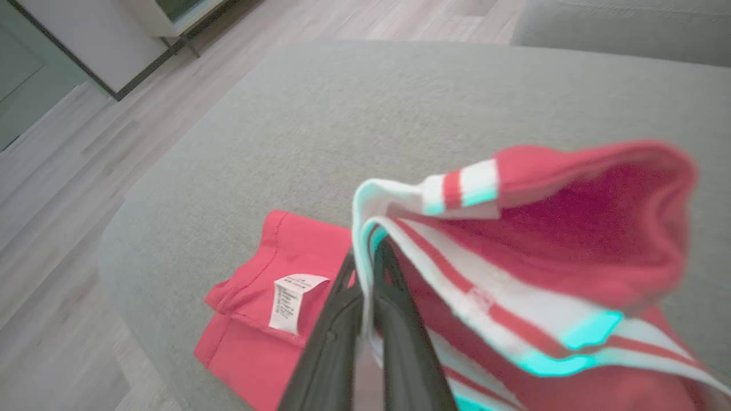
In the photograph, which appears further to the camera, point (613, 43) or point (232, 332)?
point (613, 43)

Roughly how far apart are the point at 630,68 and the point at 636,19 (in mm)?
207

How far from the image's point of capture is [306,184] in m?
0.286

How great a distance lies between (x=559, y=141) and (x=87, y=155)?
2308 mm

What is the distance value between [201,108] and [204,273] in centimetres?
142.9

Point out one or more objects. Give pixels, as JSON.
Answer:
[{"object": "lifted red cloth", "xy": [571, 240]}]

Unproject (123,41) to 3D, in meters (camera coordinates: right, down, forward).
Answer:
(-1.459, -1.120, 1.611)

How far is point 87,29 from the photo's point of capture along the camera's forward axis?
4.801 feet

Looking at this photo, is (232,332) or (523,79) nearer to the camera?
(232,332)

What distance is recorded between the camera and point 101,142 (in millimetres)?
1611

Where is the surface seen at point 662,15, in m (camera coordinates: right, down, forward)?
(0.382, -0.274, 0.332)

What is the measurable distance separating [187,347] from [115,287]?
168mm

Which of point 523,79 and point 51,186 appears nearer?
point 523,79

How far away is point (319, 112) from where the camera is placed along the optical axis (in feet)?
1.131

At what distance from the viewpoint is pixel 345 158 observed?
28.4cm

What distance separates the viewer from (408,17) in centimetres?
119.4

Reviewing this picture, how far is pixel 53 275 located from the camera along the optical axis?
44.58 inches

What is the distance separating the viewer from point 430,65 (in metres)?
0.332
